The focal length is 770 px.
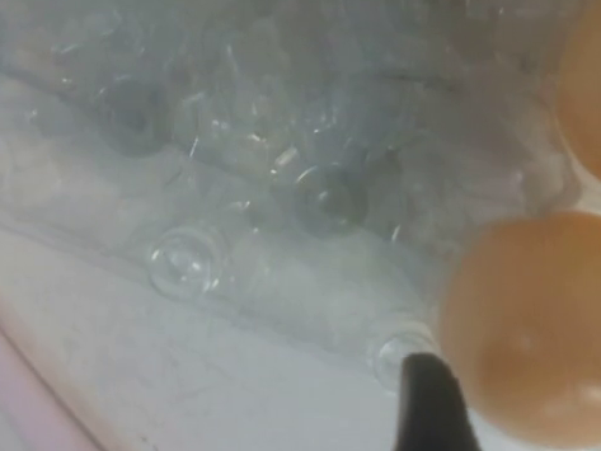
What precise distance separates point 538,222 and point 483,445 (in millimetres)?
73

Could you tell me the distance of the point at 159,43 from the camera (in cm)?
17.4

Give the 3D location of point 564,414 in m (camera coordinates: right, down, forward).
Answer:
(0.044, 0.032, 0.129)

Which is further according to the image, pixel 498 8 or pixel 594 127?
pixel 498 8

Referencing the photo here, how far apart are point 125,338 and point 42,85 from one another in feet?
0.212

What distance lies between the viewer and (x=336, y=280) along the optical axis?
0.185m

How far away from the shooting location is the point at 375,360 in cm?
19.0

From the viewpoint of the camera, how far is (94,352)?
0.196 metres

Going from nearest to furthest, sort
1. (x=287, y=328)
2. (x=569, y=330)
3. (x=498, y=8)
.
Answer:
(x=569, y=330), (x=498, y=8), (x=287, y=328)

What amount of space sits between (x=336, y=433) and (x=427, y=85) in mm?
90

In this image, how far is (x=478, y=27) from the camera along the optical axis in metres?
0.163

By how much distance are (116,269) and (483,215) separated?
90 millimetres

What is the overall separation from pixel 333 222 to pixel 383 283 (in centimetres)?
1.9

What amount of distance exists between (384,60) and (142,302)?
8.3 cm

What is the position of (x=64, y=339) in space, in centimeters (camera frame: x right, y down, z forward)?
(-6.1, 2.9, 19.6)

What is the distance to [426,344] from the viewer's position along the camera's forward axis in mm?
185

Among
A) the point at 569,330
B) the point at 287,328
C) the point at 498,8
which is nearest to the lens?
the point at 569,330

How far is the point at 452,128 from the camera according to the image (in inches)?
6.70

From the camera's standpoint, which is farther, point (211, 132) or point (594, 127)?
point (211, 132)

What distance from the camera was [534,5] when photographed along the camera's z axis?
0.160m

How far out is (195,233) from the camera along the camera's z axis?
18.6cm

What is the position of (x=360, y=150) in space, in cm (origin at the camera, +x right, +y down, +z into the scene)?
(1.3, -1.7, 17.4)

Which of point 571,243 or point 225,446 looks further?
point 225,446
